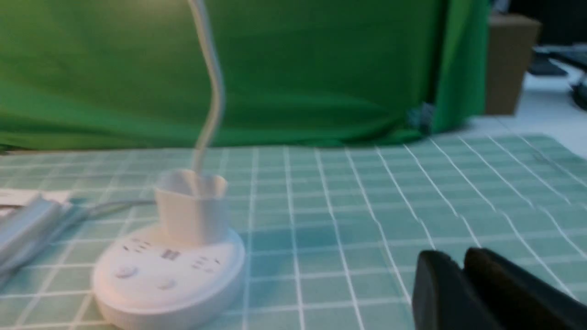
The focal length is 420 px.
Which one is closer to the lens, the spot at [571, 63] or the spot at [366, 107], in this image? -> The spot at [366, 107], I think.
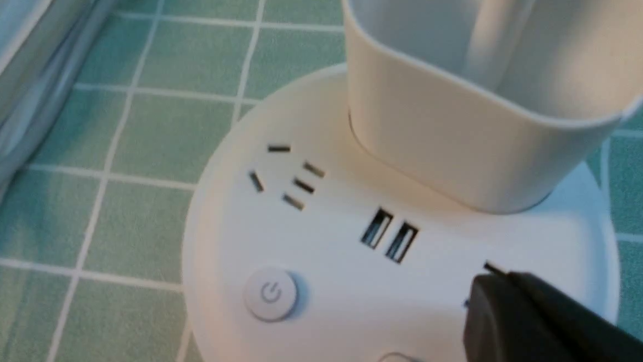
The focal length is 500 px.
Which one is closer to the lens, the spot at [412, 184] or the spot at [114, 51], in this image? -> The spot at [412, 184], I think.
